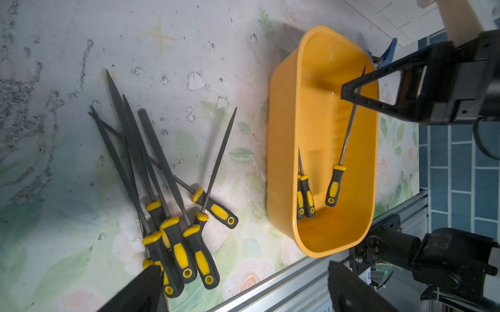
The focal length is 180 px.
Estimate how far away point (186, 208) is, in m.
0.191
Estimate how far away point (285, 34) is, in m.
0.245
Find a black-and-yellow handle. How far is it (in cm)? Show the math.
Position in the image: (334, 186)
Edge pixels: (329, 206), (340, 165)
Span in pixels = √((340 − 329)² + (206 − 165)²) = 42 px
True span ≈ 5.9 cm
Distance = focal length × true span / span in pixels = 180 × 5.9 / 42 = 25.3 cm
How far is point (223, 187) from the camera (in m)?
0.210
